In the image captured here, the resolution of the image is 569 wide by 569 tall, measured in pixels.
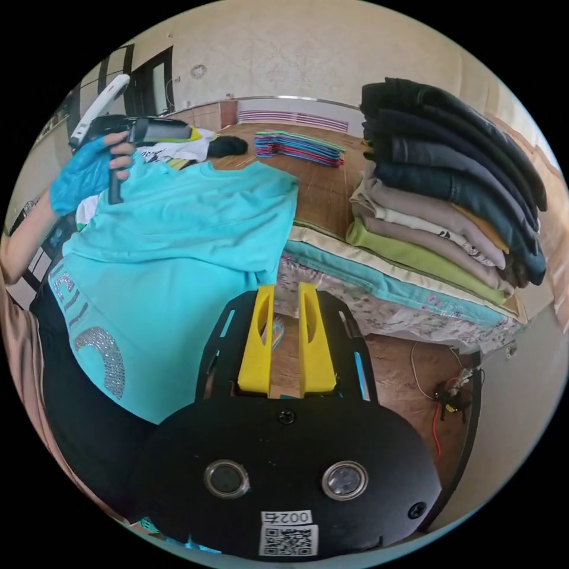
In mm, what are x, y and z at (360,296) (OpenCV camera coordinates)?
(191, 21, 401)

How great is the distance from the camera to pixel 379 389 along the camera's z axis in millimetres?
711

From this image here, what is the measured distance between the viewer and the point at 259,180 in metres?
0.373

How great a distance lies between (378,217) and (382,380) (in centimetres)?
86.7

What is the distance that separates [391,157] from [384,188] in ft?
0.245

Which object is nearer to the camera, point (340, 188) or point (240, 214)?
point (240, 214)

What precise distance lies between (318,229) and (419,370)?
108.9 cm

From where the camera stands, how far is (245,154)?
607mm

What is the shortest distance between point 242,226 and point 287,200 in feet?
0.396

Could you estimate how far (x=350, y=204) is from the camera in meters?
0.421

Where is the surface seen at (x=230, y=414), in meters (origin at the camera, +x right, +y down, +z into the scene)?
(-0.019, 0.042, 0.044)

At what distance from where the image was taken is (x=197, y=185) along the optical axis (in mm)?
383

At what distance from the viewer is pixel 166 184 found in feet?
1.273

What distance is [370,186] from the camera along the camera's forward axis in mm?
312

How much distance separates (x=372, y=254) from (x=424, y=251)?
0.122 metres

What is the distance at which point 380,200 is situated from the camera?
0.255 m

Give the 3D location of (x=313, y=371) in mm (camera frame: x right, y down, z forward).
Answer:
(11, 35, 64)

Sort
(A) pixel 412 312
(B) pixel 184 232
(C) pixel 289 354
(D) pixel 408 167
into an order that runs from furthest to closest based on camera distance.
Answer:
1. (C) pixel 289 354
2. (A) pixel 412 312
3. (B) pixel 184 232
4. (D) pixel 408 167

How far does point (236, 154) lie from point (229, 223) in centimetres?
59.0

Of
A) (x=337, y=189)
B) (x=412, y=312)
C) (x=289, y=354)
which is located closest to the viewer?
(x=412, y=312)

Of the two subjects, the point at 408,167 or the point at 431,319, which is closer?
the point at 408,167

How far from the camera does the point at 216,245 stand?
227 mm

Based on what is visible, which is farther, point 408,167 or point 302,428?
point 408,167
